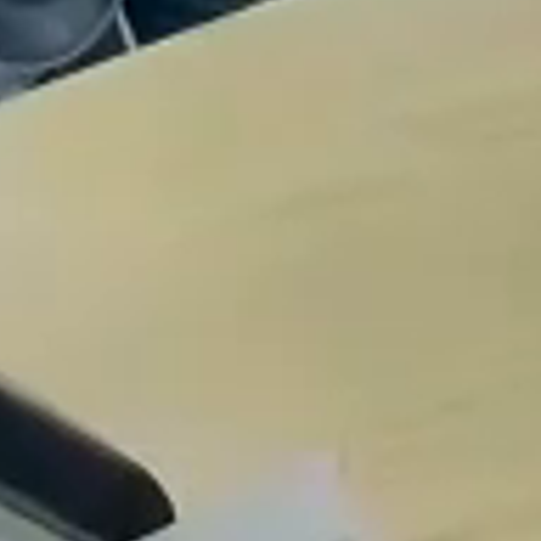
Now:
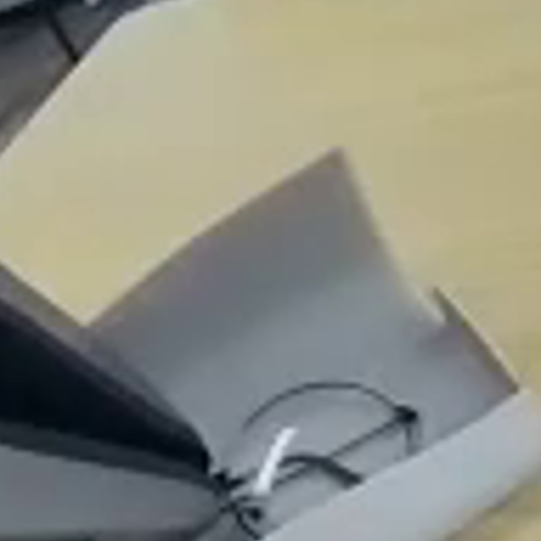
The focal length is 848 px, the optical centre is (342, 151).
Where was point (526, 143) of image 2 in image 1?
[304, 296]
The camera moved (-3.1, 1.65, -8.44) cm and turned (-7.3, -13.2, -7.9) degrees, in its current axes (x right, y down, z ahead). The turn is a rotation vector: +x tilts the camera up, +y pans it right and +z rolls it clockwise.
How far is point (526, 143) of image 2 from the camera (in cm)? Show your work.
Same point in image 1: (304, 296)
Lens distortion: small
Corrected for the turn = (304, 296) rotated by (7.3, 13.2, 7.9) degrees = (488, 195)
Disparity in y = 195 - 143 = 52 px
Pixels from centre = 195 - 151 = 44 px
Depth = (focal length · move down - pixels from centre · move ahead) / disparity = (848 · 1.65 - 44 · (-8.44)) / 52 = (1399.2 - (-371.36)) / 52 = 1770.56 / 52 = 34.0 cm
